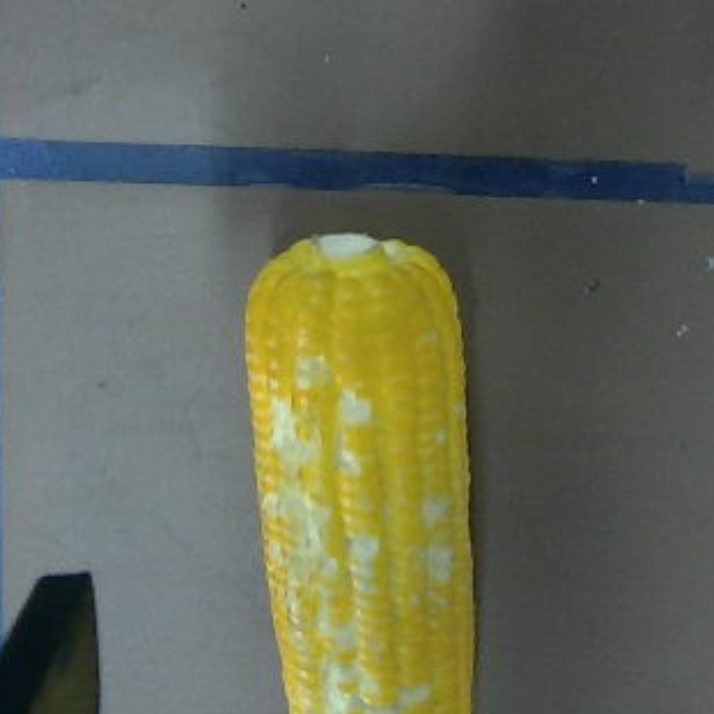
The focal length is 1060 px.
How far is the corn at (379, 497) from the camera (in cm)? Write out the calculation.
Physical span ≈ 4.7 cm
Endpoints: (259, 503), (466, 494)
Span in the image = √((466 − 259)² + (503 − 494)²) = 207 px
Depth = focal length × physical span / span in the image = 1060 × 4.7 / 207 = 24.1 cm
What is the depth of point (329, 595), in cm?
23.3
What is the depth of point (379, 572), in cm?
23.0
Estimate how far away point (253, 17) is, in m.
0.26
